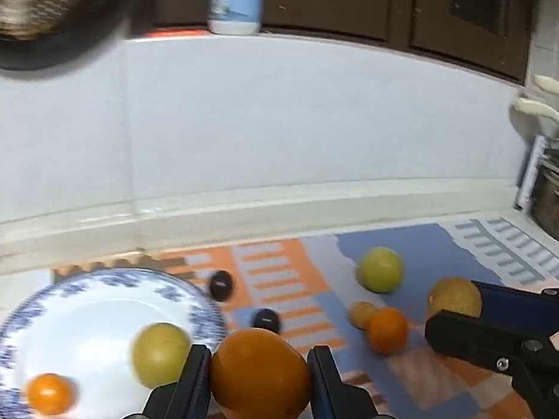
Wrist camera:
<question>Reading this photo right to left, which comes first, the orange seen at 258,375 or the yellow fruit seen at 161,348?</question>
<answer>the orange</answer>
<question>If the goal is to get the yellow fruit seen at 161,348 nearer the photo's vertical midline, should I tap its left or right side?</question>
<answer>left</answer>
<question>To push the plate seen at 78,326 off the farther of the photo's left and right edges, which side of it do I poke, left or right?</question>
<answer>left</answer>
